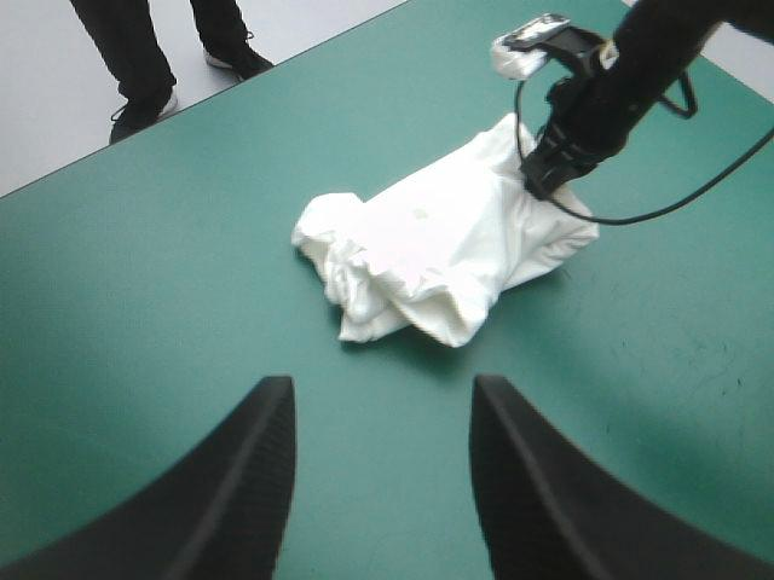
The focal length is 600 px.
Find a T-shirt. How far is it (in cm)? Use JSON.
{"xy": [435, 242], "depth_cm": 49.9}
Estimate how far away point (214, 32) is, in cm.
173.9
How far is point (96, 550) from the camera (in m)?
0.063
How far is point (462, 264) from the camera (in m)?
0.493
